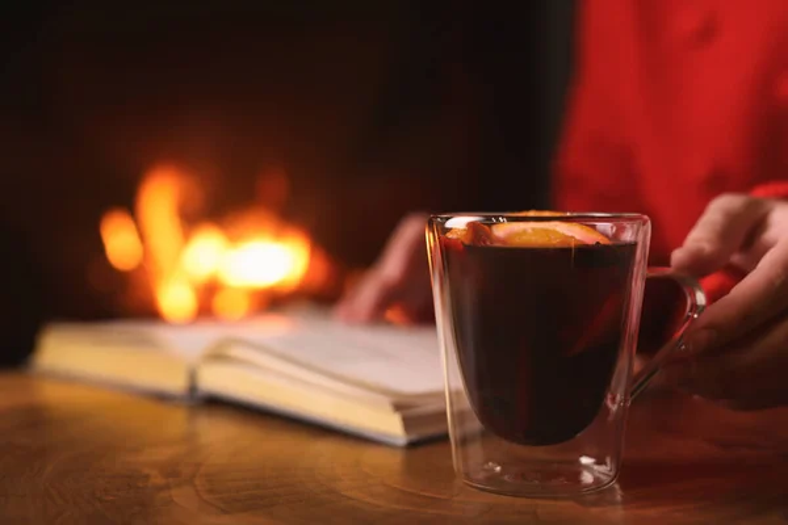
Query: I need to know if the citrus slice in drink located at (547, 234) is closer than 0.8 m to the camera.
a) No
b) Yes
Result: b
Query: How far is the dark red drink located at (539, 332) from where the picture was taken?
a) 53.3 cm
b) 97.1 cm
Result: a
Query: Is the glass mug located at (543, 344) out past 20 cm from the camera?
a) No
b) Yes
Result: b
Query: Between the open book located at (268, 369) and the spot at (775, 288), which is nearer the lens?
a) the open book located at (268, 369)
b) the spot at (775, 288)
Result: b
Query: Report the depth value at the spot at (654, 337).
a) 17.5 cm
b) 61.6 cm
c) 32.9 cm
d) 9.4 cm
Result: b
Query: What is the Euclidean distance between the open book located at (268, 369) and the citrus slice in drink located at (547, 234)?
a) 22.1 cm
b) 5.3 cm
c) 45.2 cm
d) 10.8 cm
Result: a
